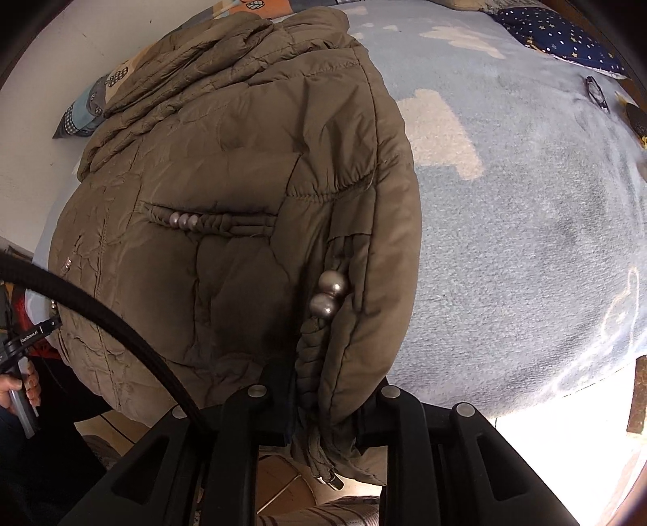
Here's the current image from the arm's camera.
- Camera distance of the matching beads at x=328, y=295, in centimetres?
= 8.7
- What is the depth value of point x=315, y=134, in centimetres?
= 11.3
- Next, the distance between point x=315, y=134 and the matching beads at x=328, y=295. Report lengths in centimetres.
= 8.5
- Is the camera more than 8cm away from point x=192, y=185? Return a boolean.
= true
